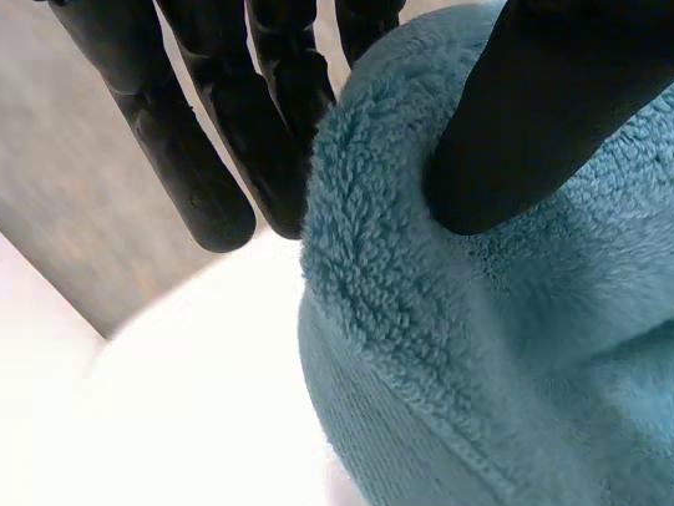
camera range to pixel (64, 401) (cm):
53.0
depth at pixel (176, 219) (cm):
66.0
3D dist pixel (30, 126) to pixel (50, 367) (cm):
28.4
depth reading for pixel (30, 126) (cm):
58.8
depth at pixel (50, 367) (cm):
54.6
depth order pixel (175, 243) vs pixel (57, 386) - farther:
pixel (175, 243)
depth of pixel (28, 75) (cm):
57.1
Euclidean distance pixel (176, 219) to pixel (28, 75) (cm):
23.5
